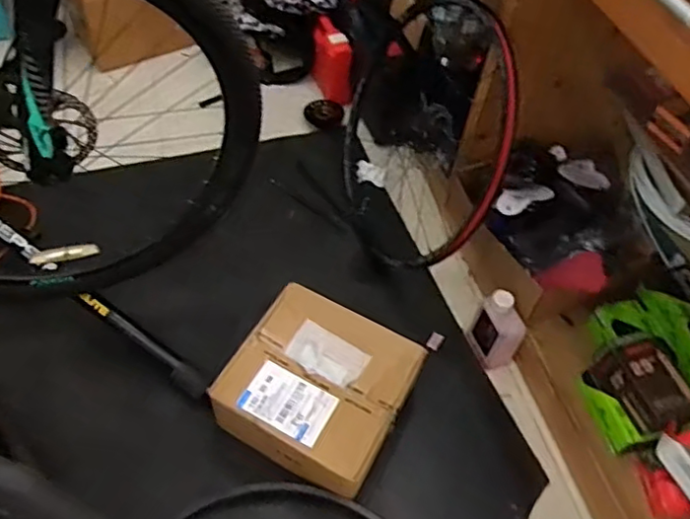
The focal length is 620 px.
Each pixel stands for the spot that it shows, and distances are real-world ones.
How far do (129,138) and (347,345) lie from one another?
0.514 metres

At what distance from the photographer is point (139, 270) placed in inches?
45.09

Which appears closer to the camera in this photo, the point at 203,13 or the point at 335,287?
the point at 203,13

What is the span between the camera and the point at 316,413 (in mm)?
1019

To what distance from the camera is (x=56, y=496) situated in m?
0.562

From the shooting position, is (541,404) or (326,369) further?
(541,404)

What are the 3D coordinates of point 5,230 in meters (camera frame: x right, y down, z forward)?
(-0.658, -0.056, 1.142)

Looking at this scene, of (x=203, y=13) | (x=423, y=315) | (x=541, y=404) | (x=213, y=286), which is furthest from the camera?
(x=423, y=315)

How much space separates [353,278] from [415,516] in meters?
0.593

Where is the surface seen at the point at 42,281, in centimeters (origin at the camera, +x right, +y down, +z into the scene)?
(-54.1, 3.9, 106.0)

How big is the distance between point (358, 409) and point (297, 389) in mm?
108

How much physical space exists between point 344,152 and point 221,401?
757 millimetres

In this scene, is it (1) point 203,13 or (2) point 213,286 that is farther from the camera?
(2) point 213,286

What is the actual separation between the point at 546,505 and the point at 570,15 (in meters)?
0.898

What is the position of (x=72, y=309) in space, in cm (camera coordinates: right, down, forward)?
(-50.4, 9.2, 110.0)

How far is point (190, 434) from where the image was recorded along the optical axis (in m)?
1.118

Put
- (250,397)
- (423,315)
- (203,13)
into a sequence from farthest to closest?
(423,315), (250,397), (203,13)

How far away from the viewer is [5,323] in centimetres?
103.1

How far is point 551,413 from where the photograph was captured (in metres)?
1.179

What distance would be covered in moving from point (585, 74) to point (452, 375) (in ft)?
2.112

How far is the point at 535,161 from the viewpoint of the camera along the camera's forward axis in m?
1.248

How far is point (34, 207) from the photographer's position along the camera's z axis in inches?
49.19

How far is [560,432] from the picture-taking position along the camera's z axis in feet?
3.822
